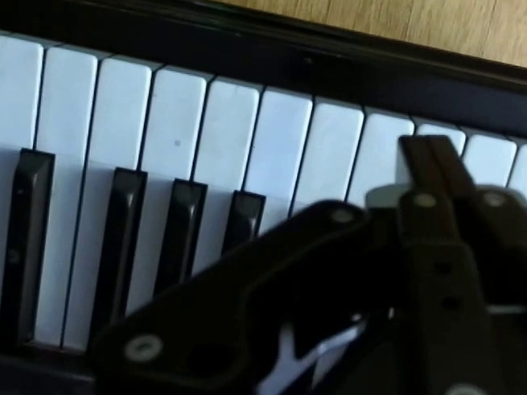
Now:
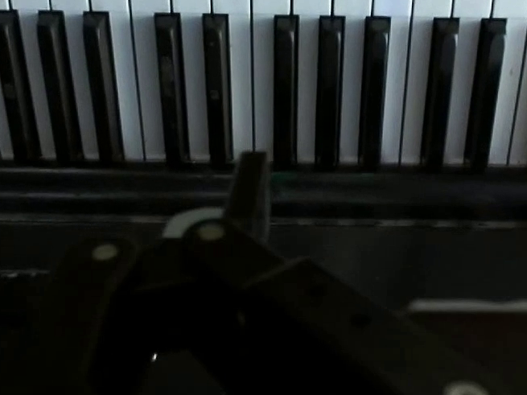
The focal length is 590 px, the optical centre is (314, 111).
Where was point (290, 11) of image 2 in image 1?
[137, 166]
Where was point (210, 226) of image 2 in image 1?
on the gripper
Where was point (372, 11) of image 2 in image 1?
[244, 185]
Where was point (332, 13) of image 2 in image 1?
[192, 178]
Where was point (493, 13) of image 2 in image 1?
hidden
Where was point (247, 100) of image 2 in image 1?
[63, 266]
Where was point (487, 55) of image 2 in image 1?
hidden
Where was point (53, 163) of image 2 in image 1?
out of view
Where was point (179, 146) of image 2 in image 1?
out of view
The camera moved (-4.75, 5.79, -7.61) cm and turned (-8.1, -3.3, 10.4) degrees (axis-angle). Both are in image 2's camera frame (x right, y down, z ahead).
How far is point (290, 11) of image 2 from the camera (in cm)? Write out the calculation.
In image 1: (137, 166)
Lens distortion: small
With the camera's turn undone = (137, 166) rotated by (8.1, 3.3, -10.4) degrees = (179, 110)
Parallax in x = 179 - 290 = -111 px
Pixels from centre = 179 - 314 = -135 px
Depth = (focal length · move right - pixels from centre · move ahead) / parallax = (590 · (-4.75) - (-135) · (-7.61)) / (-111) = (-2802.5 - 1027.35) / (-111) = -3829.85 / (-111) = 34.5 cm
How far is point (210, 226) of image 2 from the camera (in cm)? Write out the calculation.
In image 1: it moves with the camera, so can't triangulate
Depth ≈ 11.7 cm
